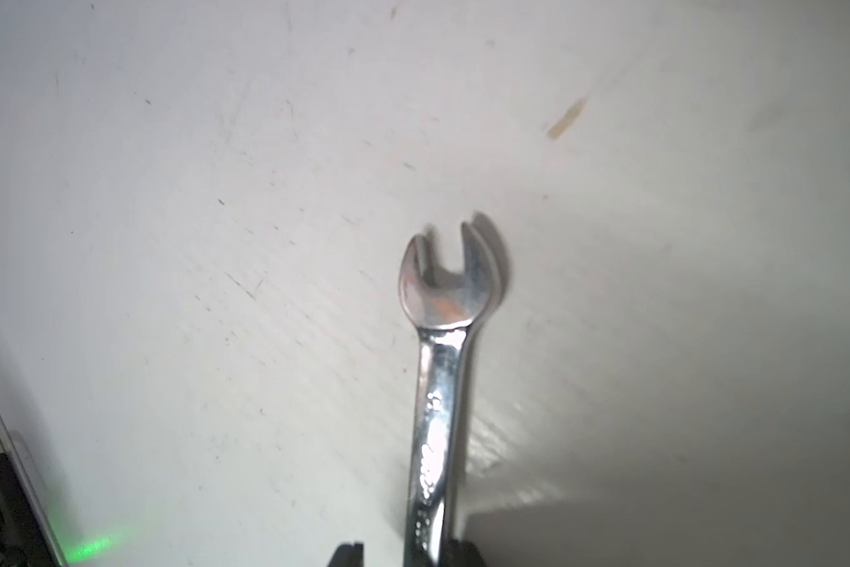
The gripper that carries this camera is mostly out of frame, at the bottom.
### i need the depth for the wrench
3.4 inches

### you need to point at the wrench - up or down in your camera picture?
Up

